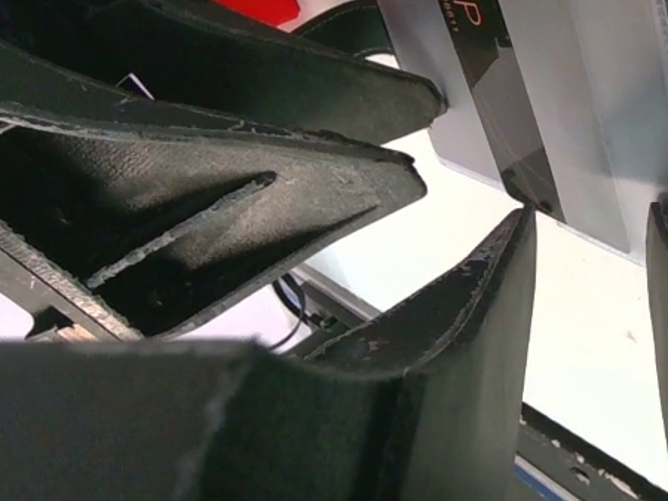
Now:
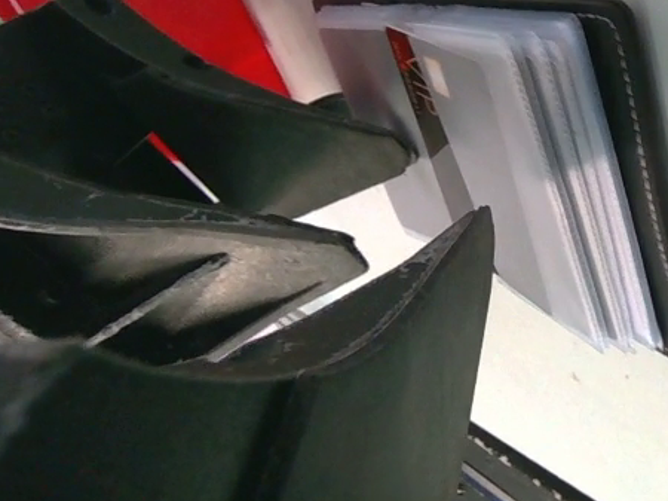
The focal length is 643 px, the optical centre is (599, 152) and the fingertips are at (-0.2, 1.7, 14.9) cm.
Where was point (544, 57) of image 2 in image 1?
out of view
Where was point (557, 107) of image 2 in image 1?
out of view
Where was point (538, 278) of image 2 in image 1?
[620, 223]
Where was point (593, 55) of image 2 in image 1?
out of view
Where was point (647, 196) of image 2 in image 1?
out of view
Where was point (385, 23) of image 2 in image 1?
out of view
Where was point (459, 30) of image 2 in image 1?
out of view
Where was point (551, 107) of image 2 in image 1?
out of view
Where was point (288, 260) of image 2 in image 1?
[342, 181]
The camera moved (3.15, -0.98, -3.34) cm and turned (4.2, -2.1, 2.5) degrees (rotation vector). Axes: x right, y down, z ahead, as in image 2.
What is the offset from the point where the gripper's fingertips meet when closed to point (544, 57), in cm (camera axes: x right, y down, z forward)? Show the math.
In image 1: out of view, so can't triangulate
Estimated depth ≈ 14.1 cm
Right of the camera = (x - centre x) · depth / focal length = (544 - 599) · 14.1 / 643 = -1.2 cm
Down from the camera = (y - centre y) · depth / focal length = (57 - 152) · 14.1 / 643 = -2.1 cm
Offset = (right, down, depth) - fingertips = (-1.2, -2.1, 14.1) - (-0.2, 1.7, 14.9) = (-1.0, -3.8, -0.8) cm
Between the fingers? no
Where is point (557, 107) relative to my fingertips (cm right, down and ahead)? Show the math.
In image 1: out of view, so can't triangulate
Estimated depth ≈ 14.5 cm
Right of the camera = (x - centre x) · depth / focal length = (557 - 599) · 14.5 / 643 = -0.9 cm
Down from the camera = (y - centre y) · depth / focal length = (107 - 152) · 14.5 / 643 = -1.0 cm
Offset = (right, down, depth) - fingertips = (-0.9, -1.0, 14.5) - (-0.2, 1.7, 14.9) = (-0.7, -2.7, -0.4) cm
Between the fingers? no
